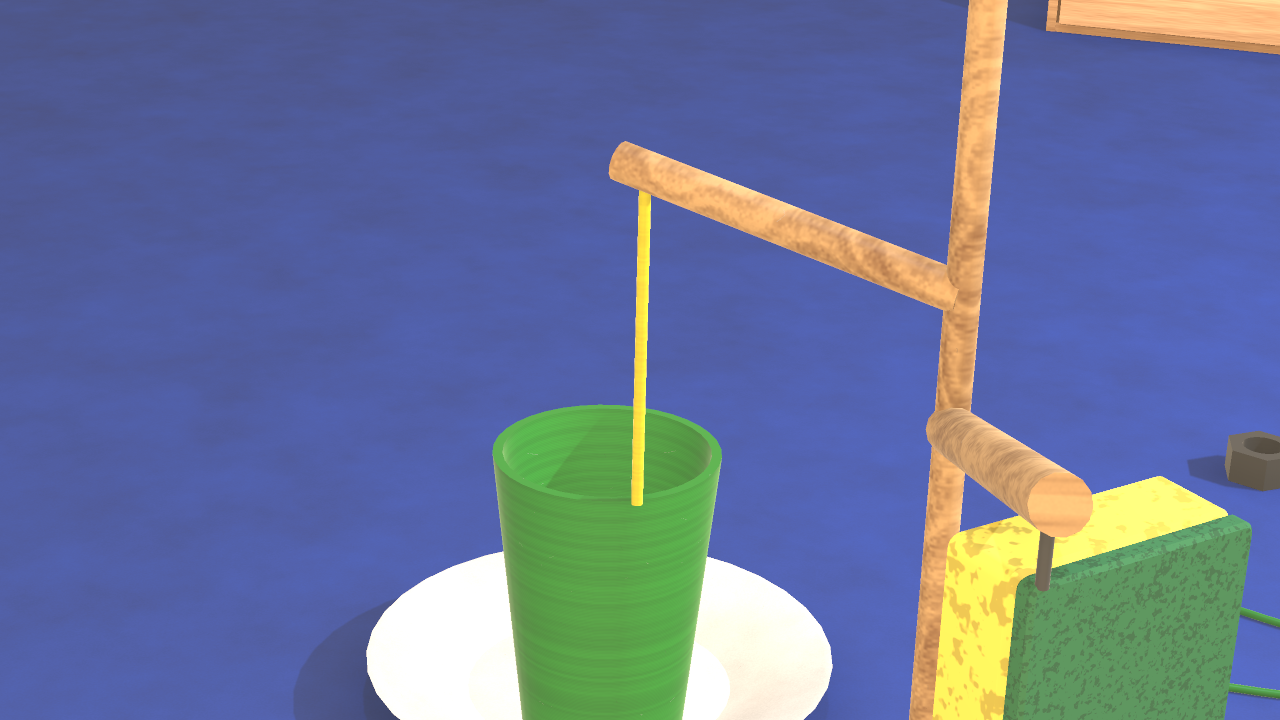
Input: Is the nut @ (1254,460) farther from the camera than pixel (779,650), or is it the other way around? Use a full sentence.
Output: For the nut @ (1254,460) versus pixel (779,650), the deeper object is the nut @ (1254,460).
Input: Now find how far pixel (779,650) is from the nut @ (1254,460). Report lengths in metres. Use a full sentence.
Output: Going straight from the nut @ (1254,460) to pixel (779,650) covers 0.315 m.
Input: Compared with pixel (671,668), is pixel (758,664) closer to the camera? (yes/no)
Output: No
Input: Pixel (742,630) or pixel (954,372): which one is nearer the camera? Use a full sentence.
Output: Of pixel (954,372) and pixel (742,630), the one nearer the lens is pixel (954,372).
Input: Do you think pixel (329,435) or pixel (774,632) is closer to the camera? Use a full sentence.
Output: Weighing pixel (329,435) against pixel (774,632) for camera distance, the nearer is pixel (774,632).
Input: distance pixel (742,630) and pixel (671,668)
Report lengths in metres. Use a full sentence.
Output: The vector from pixel (742,630) to pixel (671,668) has a length of 0.263 m.
